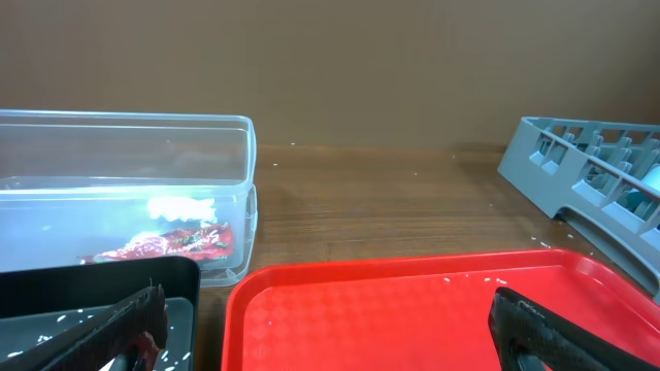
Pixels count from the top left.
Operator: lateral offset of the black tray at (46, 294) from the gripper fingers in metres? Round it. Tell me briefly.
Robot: Maybe 0.23 meters to the left.
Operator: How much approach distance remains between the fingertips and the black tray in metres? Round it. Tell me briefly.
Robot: 0.13 meters.
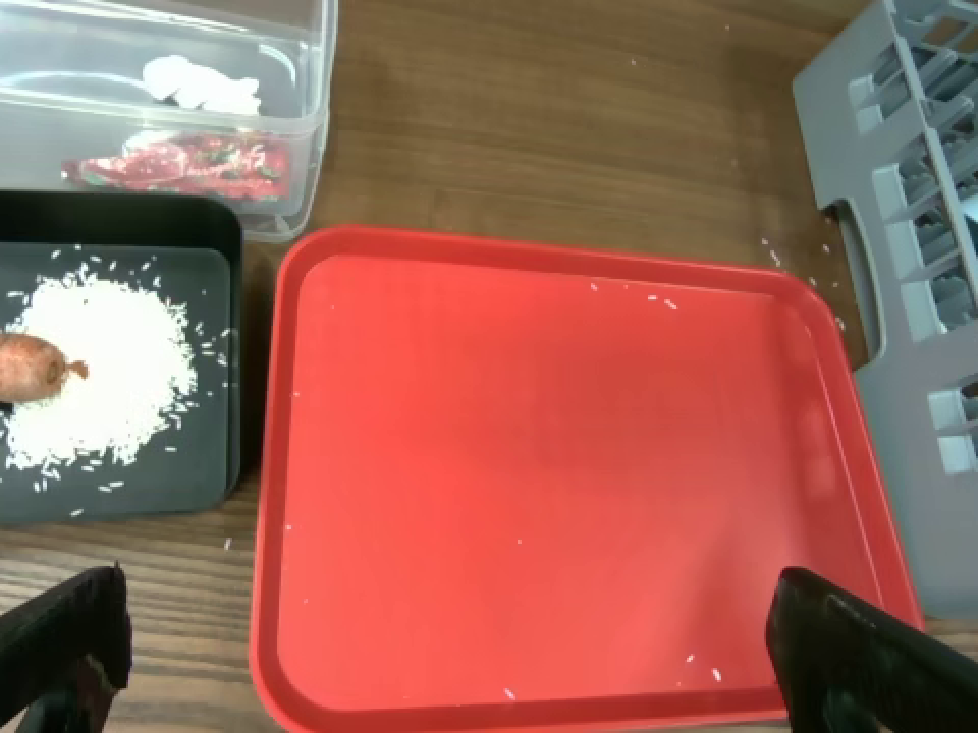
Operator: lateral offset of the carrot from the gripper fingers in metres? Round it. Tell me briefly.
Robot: Maybe 0.22 meters to the left.
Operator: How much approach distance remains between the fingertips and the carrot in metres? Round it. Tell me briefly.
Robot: 0.22 meters.
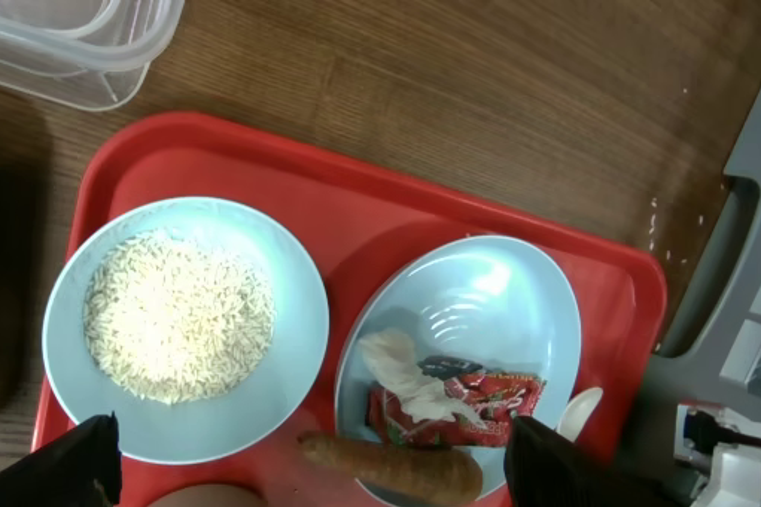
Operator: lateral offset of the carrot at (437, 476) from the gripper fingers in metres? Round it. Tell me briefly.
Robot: Maybe 0.07 meters to the right.
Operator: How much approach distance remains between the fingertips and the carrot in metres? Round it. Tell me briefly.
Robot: 0.13 meters.
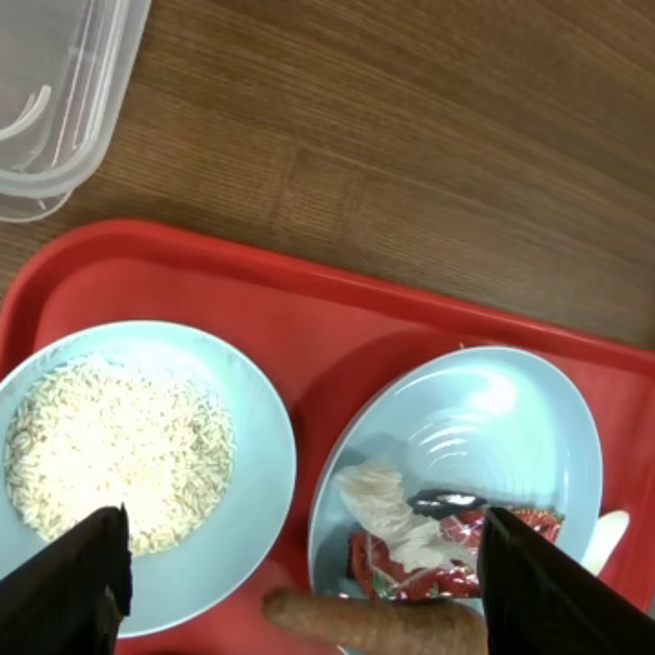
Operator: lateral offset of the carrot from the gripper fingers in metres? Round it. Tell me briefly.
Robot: Maybe 0.04 meters to the right.
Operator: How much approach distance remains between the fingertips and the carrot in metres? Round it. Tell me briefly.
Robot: 0.11 meters.
